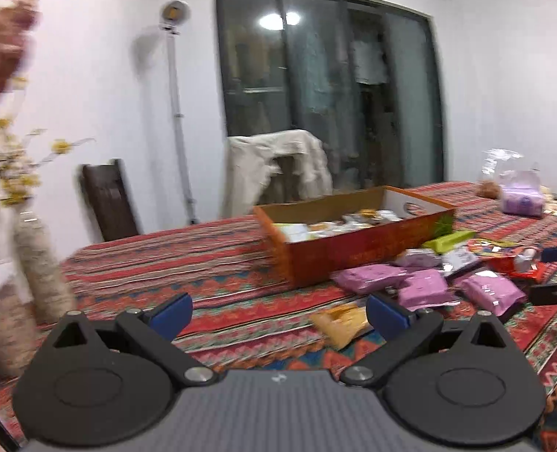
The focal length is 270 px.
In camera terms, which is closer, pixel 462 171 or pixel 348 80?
pixel 348 80

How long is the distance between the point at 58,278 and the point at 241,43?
2.169 m

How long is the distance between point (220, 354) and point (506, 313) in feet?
1.088

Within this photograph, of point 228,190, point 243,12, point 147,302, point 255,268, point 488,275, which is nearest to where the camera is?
point 488,275

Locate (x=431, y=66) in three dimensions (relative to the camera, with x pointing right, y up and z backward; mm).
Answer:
(1629, 1715, -2225)

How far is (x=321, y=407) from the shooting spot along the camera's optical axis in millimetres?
45

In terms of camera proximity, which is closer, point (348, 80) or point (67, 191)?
point (67, 191)

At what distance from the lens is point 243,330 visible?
291 mm

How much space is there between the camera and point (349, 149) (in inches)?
96.45

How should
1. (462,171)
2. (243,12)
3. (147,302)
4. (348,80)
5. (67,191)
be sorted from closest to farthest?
(147,302) < (67,191) < (243,12) < (348,80) < (462,171)

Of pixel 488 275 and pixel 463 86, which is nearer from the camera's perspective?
pixel 488 275

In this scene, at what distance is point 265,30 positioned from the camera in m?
1.835

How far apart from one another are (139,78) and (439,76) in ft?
9.387

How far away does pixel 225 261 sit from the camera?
0.471 meters

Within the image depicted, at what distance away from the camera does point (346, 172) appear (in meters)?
2.504

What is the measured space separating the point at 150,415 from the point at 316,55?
8.243 ft

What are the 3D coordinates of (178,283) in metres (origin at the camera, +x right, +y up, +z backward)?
(-0.158, -0.091, -0.407)

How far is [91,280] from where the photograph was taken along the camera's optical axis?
0.425 meters

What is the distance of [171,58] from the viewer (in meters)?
1.406

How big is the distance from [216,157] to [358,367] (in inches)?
76.39

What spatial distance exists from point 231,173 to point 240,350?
1160mm

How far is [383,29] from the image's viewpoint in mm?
2018

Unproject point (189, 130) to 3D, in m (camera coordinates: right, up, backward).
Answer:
(-0.620, 0.670, -1.764)
